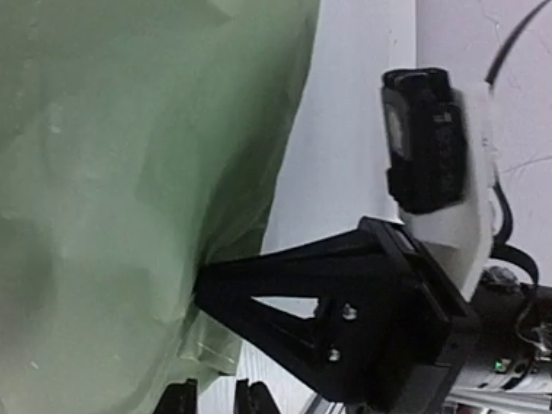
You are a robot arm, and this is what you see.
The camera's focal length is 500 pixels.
[request] For my depth test, please say which of the surface at <24, 250> and the surface at <551, 171> is the farther object.
[reply] The surface at <551, 171>.
[request] The surface at <338, 411> — depth (cm)?
[reply] Roughly 47.4 centimetres.
[request] In this photo, does the surface at <197, 75> lie less than 8 centimetres from the point the shot was taken from? Reply YES or NO.
[reply] NO.
[request] Which of the surface at <340, 392> and the surface at <29, 274> is at the front, depth-wise?
[reply] The surface at <29, 274>.
